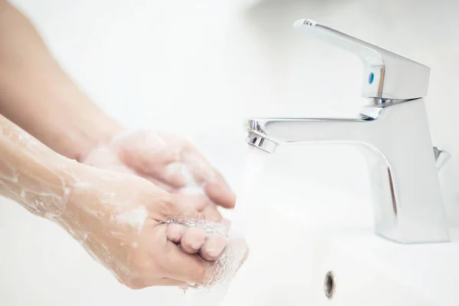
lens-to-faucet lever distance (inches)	18.6
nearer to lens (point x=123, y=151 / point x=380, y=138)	point x=380, y=138
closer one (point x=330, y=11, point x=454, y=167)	point x=454, y=167
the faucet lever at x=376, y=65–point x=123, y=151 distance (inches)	11.5
